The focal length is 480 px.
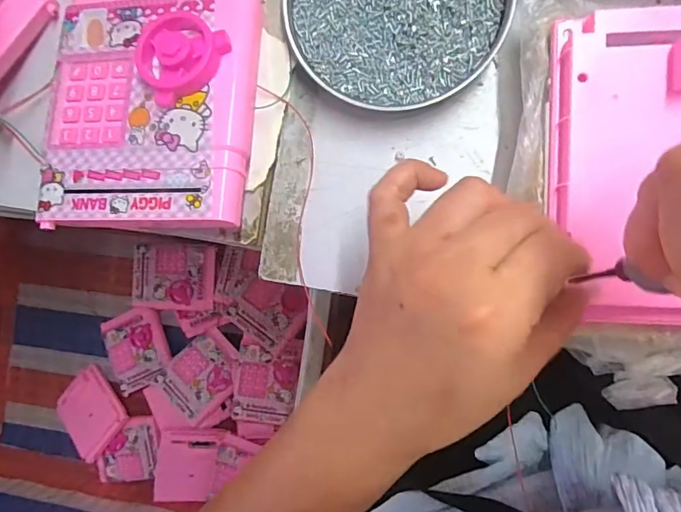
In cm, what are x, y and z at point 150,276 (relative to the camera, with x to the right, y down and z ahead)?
(-37.4, 4.1, 94.5)

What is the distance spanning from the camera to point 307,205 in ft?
1.06

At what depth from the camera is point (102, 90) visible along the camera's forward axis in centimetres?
29.9

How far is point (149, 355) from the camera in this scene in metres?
1.00

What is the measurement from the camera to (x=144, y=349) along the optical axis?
1.00m

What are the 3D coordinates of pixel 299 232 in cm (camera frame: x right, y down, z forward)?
(-2.8, -1.6, 32.4)

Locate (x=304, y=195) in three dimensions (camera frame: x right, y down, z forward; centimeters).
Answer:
(-2.5, -4.1, 32.4)

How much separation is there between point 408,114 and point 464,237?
0.14 meters

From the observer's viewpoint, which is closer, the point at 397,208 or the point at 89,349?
the point at 397,208

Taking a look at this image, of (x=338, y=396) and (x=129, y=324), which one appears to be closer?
(x=338, y=396)

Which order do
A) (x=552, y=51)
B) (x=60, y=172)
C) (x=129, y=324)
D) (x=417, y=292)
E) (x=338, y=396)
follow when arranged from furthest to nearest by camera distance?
1. (x=129, y=324)
2. (x=60, y=172)
3. (x=552, y=51)
4. (x=338, y=396)
5. (x=417, y=292)

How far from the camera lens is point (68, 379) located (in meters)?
1.08

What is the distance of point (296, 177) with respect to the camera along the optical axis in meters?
0.32

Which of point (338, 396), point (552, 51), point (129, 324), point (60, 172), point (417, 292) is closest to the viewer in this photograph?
point (417, 292)

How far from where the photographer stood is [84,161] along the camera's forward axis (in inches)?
11.41

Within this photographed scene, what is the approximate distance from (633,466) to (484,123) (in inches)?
9.79

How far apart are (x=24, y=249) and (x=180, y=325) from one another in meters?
0.39

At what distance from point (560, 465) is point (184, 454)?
32.71 inches

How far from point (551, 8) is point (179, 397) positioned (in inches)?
35.56

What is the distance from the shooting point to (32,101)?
330 millimetres

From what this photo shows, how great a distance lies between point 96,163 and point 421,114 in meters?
0.20

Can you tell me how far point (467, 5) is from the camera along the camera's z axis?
0.967 feet

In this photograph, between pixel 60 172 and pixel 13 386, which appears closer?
pixel 60 172
